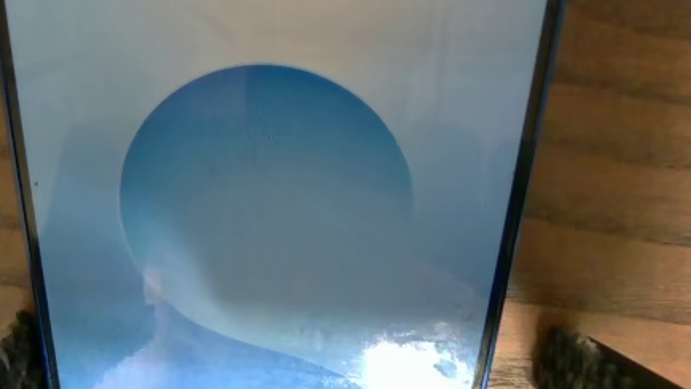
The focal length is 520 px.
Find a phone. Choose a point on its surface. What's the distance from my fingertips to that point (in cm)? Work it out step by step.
Where the fingertips would meet: at (293, 360), depth ≈ 9.5 cm
Phone: at (274, 48), depth ≈ 6.9 cm
Ahead = object depth − fingertip depth = 6.9 − 9.5 = -2.6 cm
Right of the fingertips ≈ -0.2 cm
Down from the fingertips ≈ -5.1 cm
Distance = √(ahead² + right² + down²) = √((-2.6)² + (-0.2)² + (-5.1)²) = 5.7 cm
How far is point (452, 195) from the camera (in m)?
0.076
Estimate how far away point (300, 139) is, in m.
0.073
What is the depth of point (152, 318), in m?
0.084
